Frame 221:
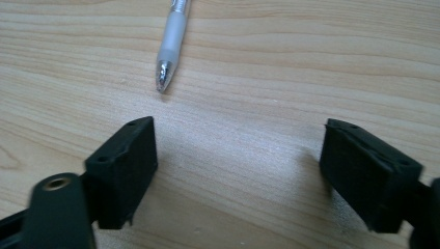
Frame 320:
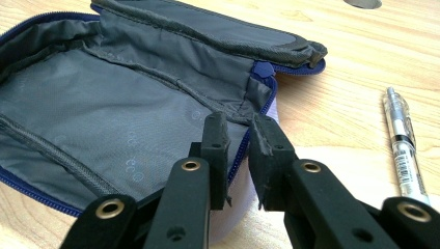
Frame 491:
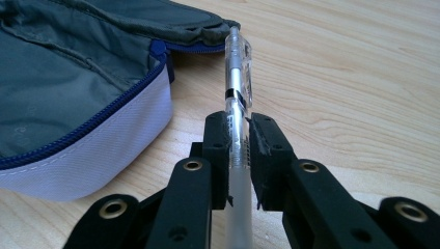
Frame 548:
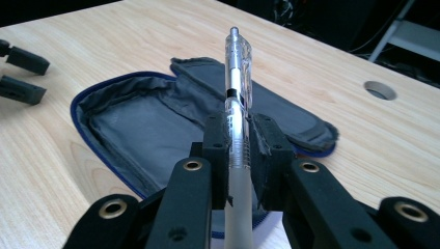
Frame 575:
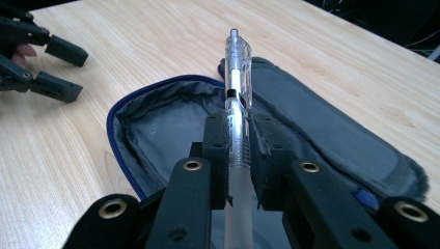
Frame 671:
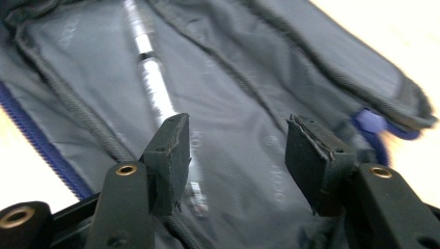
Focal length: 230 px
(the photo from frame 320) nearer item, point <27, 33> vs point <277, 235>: Point <277, 235>.
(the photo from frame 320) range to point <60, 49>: 20.4 cm.
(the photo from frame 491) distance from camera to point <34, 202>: 12.9 cm.
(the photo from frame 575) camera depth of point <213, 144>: 7.8 cm.
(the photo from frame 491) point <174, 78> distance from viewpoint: 19.1 cm.
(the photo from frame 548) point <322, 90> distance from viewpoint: 34.4 cm.
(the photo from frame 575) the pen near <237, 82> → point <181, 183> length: 7.4 cm.
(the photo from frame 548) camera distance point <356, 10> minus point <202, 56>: 97.3 cm.
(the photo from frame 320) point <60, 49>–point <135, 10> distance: 8.2 cm.
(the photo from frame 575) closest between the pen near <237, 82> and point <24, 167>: The pen near <237, 82>.
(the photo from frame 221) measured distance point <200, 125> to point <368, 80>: 9.6 cm.
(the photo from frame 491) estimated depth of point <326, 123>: 17.2 cm.
